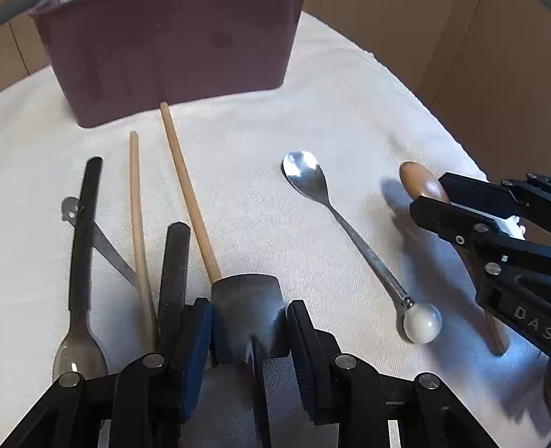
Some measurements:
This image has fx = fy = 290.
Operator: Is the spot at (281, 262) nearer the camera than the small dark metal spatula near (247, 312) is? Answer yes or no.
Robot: no
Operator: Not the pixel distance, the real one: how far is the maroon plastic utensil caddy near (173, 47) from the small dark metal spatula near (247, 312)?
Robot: 16.6 cm
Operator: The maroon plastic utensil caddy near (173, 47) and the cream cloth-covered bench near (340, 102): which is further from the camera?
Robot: the cream cloth-covered bench
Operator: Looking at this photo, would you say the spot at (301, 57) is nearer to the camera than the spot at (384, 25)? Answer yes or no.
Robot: yes
